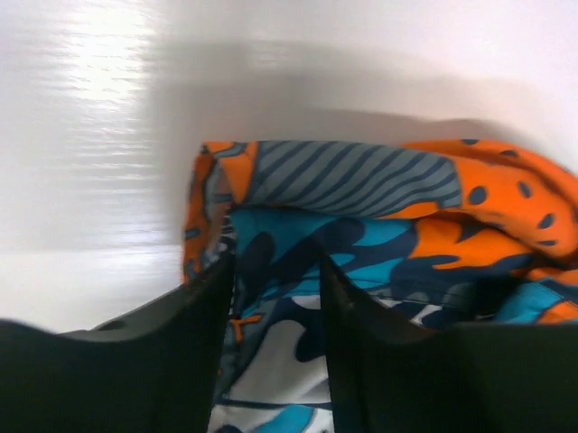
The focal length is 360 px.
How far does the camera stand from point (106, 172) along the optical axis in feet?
0.443

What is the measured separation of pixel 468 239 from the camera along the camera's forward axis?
151 millimetres

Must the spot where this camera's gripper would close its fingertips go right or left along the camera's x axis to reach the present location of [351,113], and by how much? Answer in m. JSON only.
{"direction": "right", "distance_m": 0.032}

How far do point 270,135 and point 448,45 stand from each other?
79mm

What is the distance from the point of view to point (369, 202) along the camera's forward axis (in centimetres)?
11.8

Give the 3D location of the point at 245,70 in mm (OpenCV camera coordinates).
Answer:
(-15, -53, 128)

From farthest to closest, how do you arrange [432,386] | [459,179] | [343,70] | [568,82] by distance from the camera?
[568,82]
[343,70]
[459,179]
[432,386]

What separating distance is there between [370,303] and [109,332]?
2.41 inches

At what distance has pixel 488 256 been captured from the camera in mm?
155

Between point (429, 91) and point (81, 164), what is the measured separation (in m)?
0.141

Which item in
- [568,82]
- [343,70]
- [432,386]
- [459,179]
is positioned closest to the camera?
[432,386]

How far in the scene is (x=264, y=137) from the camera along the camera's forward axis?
0.141 metres

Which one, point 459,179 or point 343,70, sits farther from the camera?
point 343,70

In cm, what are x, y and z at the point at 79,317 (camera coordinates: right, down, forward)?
(-9.6, 4.7, 16.2)

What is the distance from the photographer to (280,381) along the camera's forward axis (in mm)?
137

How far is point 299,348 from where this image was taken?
0.450 feet

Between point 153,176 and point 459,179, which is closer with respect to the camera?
point 459,179

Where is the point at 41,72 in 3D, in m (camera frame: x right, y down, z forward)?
(-0.081, -0.047, 0.117)

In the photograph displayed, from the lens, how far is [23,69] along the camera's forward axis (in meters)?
0.115

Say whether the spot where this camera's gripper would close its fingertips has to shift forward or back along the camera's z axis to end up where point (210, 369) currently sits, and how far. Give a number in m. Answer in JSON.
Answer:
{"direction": "back", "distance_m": 0.049}

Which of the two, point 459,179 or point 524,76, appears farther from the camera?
point 524,76

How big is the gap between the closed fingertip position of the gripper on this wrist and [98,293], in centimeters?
8.1

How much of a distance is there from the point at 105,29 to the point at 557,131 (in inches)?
7.81

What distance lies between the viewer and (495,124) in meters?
0.160

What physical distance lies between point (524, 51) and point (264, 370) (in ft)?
0.556

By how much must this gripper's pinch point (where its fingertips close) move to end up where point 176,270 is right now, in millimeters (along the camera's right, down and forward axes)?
(-44, 8, 11)

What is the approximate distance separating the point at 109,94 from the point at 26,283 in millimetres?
90
